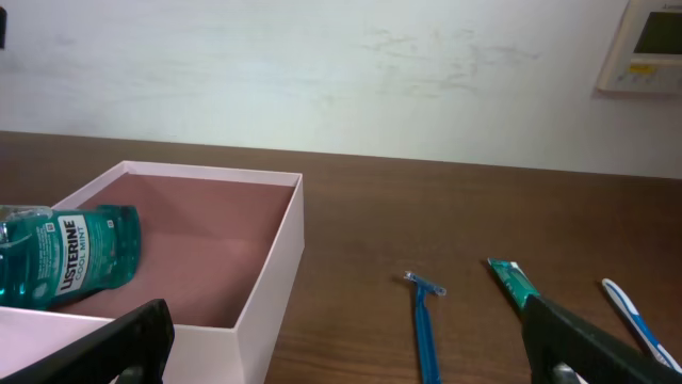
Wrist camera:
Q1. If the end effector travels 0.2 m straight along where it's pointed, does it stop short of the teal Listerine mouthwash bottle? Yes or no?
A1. no

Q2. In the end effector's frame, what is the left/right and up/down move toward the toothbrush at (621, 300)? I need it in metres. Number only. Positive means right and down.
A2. [0.267, 0.157]

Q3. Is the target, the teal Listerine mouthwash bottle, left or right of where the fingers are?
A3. left

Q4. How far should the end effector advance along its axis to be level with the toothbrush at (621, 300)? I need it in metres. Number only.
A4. 0.182

